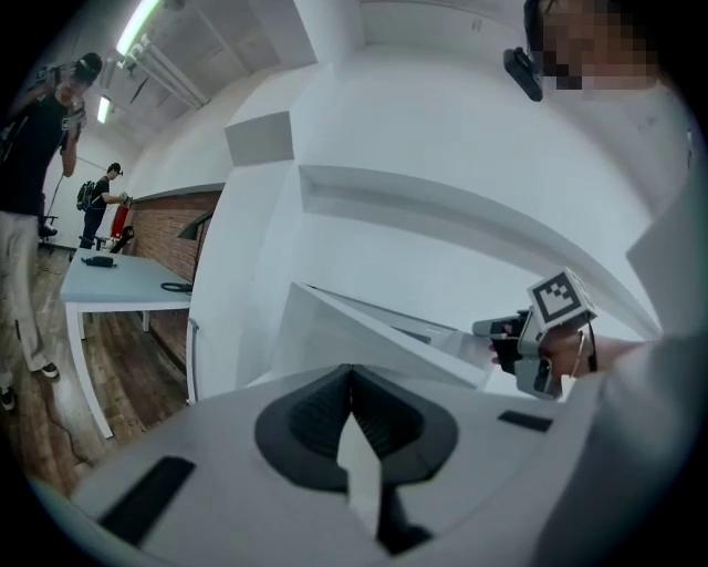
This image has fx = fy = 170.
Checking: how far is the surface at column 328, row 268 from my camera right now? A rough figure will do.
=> Roughly 72 cm.
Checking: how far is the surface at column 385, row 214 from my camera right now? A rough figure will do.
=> Roughly 69 cm.
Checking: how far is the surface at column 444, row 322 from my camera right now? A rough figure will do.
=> Roughly 62 cm.
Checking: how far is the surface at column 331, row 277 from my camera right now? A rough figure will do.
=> Roughly 72 cm.
